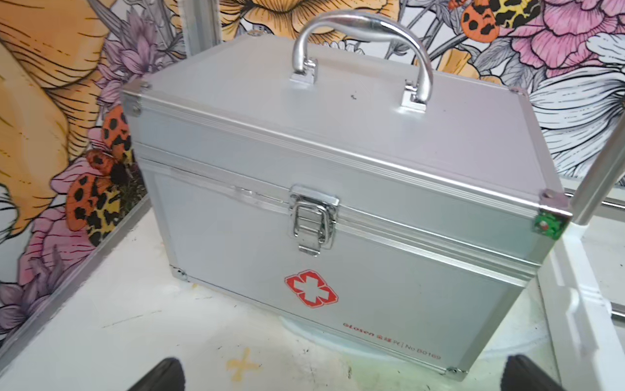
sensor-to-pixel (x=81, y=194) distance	33.9 cm
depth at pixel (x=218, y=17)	46.7 cm
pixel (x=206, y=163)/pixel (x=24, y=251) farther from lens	Pixel (x=24, y=251)
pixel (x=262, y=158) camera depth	18.2 cm
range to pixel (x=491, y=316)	18.4 cm
